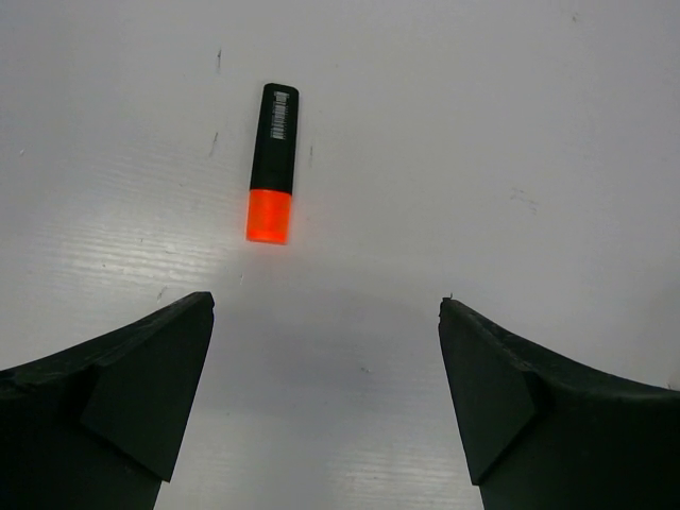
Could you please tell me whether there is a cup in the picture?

No, there isn't.

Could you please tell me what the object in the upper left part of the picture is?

A black and orange highlighter

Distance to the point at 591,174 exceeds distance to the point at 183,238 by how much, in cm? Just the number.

8.4

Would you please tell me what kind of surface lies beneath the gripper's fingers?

A pale, scuffed flat surface

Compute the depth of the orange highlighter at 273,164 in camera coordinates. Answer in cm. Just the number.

26.7

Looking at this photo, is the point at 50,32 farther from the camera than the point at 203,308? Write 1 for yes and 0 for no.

1

